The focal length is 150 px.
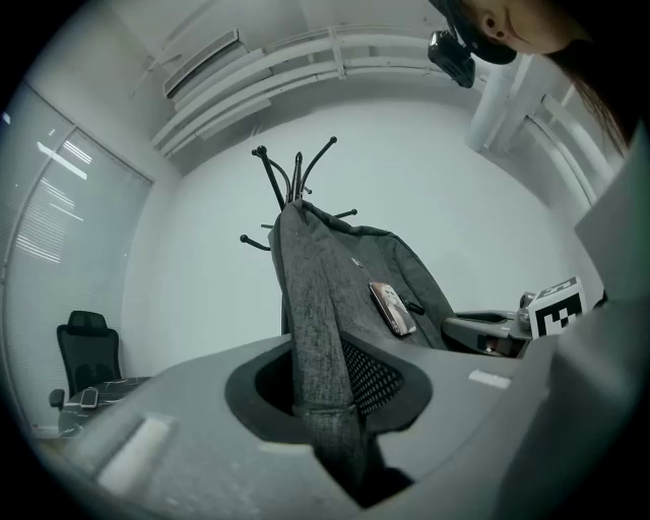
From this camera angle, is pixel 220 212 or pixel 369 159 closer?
pixel 369 159

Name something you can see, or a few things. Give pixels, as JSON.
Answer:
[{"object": "grey fabric", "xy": [326, 296]}]

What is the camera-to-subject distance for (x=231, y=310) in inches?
26.30

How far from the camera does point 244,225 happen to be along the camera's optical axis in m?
0.800

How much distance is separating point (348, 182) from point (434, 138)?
0.703 metres

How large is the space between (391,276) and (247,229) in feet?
2.587

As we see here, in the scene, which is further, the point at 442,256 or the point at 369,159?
the point at 369,159

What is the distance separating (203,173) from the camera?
3.867 feet

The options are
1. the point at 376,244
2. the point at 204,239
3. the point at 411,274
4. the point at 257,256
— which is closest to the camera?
the point at 411,274

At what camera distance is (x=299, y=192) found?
0.453 meters

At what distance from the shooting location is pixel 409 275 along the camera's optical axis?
0.239m

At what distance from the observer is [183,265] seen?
0.859 meters

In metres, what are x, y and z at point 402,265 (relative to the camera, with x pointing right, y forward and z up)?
(0.138, 0.253, -0.011)

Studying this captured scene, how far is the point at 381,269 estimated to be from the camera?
0.250 m

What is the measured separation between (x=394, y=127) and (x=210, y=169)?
162.0cm

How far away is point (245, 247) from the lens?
753mm

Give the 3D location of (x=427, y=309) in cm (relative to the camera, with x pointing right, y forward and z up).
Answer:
(16.1, 20.7, -7.8)

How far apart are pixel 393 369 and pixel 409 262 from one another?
231 mm
